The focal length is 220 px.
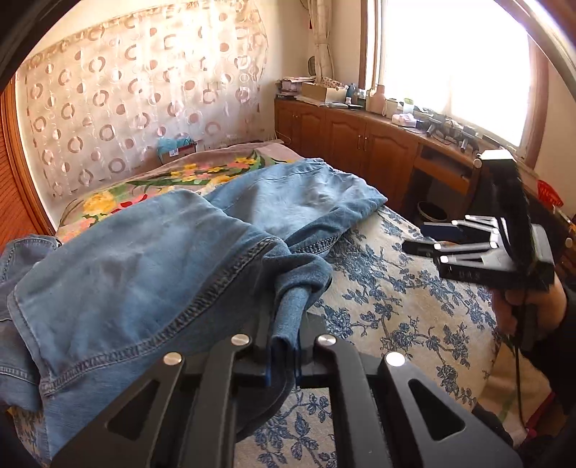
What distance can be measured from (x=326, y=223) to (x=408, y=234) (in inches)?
5.79

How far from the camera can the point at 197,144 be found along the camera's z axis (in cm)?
174.1

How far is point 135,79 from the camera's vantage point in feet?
3.542

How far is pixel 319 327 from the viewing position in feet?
0.293

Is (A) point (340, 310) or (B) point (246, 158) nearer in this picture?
(A) point (340, 310)

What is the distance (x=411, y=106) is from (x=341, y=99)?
563 millimetres

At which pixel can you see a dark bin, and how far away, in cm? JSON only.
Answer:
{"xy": [432, 211], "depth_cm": 133.9}

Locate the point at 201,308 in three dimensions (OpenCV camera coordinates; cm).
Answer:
(-6.3, 5.2, 15.1)

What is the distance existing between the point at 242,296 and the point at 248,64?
211.0cm

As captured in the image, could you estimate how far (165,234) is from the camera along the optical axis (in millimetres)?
214

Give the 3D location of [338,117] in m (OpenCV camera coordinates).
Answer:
(0.371, -0.865, 1.381)

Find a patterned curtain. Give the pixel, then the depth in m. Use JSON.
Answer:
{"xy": [144, 90], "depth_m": 1.191}

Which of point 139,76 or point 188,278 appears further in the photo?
point 139,76

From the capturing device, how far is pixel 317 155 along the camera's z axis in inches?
68.73

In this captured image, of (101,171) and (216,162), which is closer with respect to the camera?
(216,162)

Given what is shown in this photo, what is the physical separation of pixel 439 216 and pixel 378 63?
137.2 centimetres

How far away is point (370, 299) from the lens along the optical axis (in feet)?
0.678

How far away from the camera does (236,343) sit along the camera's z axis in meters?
0.075

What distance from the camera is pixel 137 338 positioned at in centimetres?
12.8
